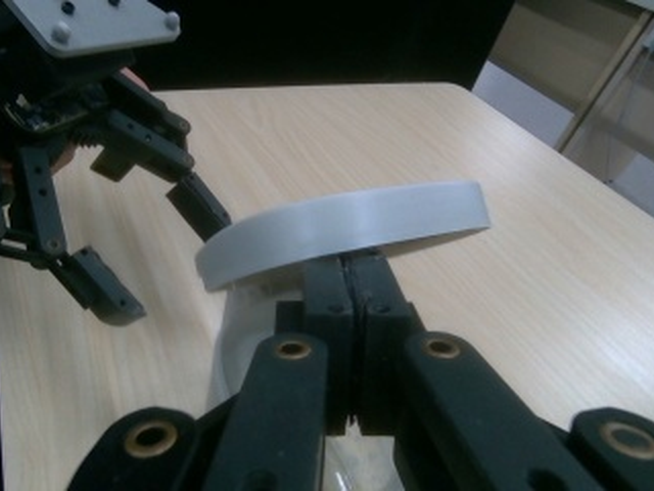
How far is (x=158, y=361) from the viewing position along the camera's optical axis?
24.1 cm

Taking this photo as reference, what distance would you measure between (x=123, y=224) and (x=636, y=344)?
1.260 ft

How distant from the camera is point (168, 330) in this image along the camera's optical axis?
0.256m

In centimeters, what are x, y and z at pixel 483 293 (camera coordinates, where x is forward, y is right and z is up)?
(34.2, 11.7, -3.6)

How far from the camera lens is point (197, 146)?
39.8 cm

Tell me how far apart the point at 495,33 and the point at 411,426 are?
1290 mm

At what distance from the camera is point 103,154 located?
0.224 meters

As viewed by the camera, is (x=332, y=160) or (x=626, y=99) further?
(x=626, y=99)

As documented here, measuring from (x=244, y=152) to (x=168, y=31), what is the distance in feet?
0.748

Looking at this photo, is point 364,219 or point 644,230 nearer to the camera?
point 364,219

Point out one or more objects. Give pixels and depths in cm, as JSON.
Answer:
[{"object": "grey lid", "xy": [346, 230], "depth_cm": 9.8}]

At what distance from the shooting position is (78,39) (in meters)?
0.152

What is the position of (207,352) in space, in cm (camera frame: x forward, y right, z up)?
(25.1, -6.9, -6.2)

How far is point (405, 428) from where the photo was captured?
7.2cm

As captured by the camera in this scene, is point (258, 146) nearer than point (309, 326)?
No

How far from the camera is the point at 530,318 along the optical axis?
0.334 meters

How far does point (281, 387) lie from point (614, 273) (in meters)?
0.422

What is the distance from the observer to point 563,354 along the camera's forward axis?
31.5 centimetres
